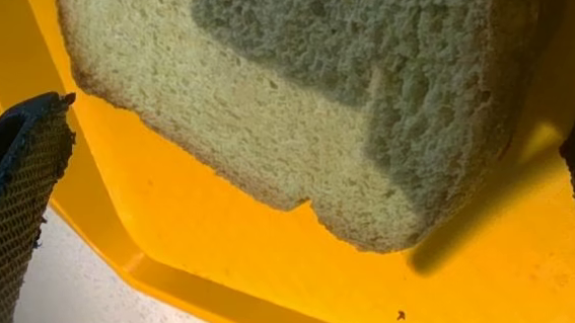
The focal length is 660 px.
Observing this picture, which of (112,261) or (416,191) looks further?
(112,261)

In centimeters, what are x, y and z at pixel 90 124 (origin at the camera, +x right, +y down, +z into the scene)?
(-9.0, -1.7, 29.5)

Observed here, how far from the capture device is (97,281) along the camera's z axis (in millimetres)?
385

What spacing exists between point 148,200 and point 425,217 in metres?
0.19

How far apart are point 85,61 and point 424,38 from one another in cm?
11.9

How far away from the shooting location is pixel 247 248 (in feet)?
0.78

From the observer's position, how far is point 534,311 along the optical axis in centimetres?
15.3

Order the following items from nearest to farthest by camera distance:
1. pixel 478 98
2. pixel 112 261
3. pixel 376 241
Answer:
pixel 478 98 → pixel 376 241 → pixel 112 261

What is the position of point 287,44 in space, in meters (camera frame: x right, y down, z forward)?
(0.000, -0.022, 0.125)

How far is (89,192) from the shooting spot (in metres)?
0.31

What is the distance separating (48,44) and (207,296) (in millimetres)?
137

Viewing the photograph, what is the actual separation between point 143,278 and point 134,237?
0.89 inches

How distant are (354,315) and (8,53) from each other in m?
0.20

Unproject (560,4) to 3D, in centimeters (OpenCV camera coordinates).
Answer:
(4.8, -2.8, 11.7)

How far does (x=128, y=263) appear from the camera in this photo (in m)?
0.31

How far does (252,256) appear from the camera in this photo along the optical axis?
237mm

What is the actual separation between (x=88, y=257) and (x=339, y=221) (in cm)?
27.7

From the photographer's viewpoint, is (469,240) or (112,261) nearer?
(469,240)

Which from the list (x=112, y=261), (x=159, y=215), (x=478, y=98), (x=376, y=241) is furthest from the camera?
(x=112, y=261)

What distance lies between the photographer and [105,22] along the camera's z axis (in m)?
0.17

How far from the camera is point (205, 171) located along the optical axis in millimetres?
235

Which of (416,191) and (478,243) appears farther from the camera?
(478,243)

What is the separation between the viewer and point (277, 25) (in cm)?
12.6
